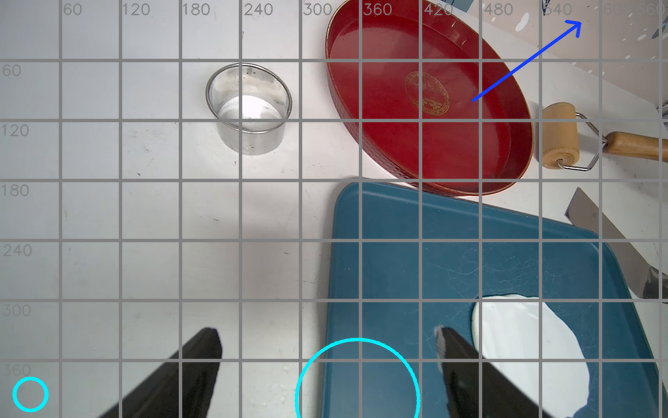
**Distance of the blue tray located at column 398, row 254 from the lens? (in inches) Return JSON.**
{"value_in": 8.9}

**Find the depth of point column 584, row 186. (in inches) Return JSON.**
{"value_in": 14.1}

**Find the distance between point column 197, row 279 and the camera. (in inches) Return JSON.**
{"value_in": 7.0}

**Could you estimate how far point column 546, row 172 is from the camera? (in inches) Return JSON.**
{"value_in": 13.5}

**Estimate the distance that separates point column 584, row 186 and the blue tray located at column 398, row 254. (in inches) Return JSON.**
{"value_in": 14.1}

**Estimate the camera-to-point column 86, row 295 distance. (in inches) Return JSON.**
{"value_in": 6.2}

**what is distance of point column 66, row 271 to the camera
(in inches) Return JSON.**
{"value_in": 6.2}

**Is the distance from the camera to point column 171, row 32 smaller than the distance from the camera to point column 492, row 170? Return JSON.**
{"value": true}

